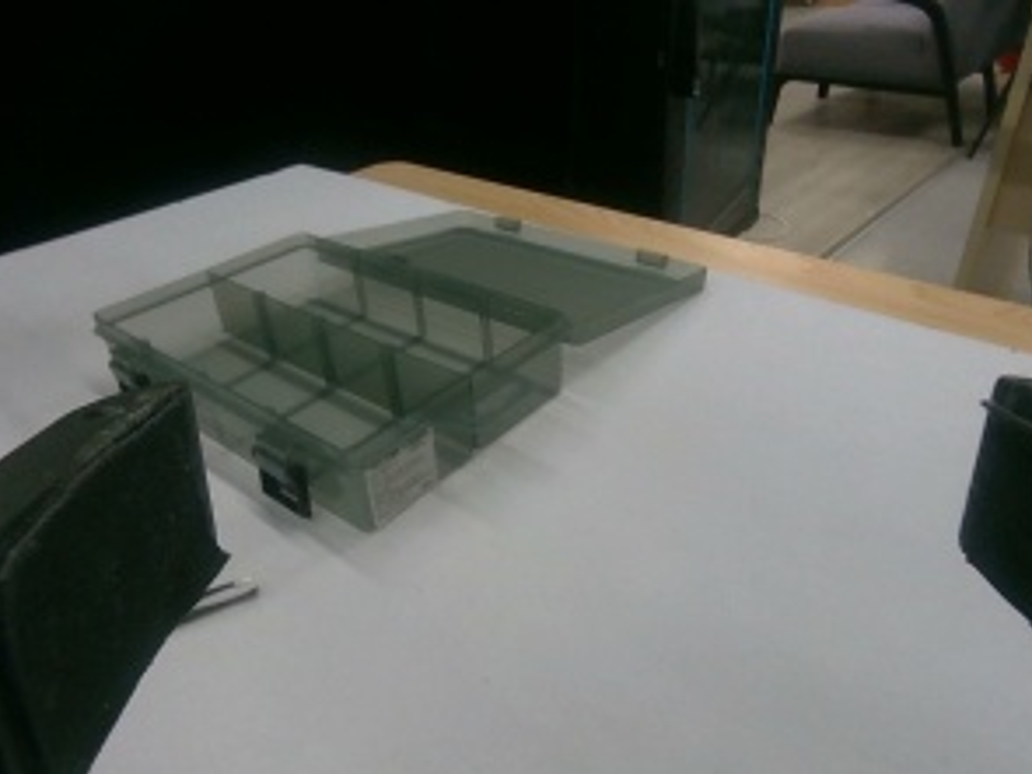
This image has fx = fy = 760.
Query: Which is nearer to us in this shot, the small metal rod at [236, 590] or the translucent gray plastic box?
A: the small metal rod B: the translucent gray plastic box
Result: A
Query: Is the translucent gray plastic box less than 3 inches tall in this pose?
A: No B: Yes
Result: B
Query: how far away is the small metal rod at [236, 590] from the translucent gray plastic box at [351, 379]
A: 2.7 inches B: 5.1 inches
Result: B
